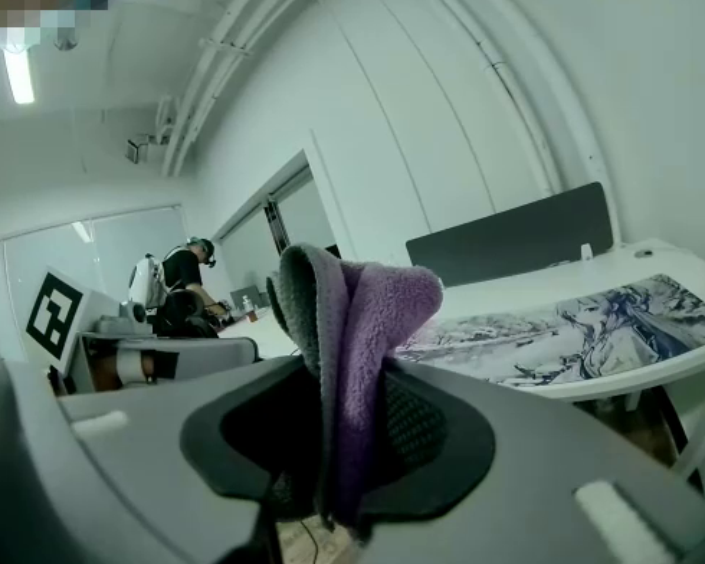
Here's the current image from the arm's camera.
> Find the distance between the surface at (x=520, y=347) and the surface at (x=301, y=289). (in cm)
Just about 52.9 cm.
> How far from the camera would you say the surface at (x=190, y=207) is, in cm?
Around 241.5 cm.
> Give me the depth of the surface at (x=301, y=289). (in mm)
Roughly 101 mm.
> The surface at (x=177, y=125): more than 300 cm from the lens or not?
no
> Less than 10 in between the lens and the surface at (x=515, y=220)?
no
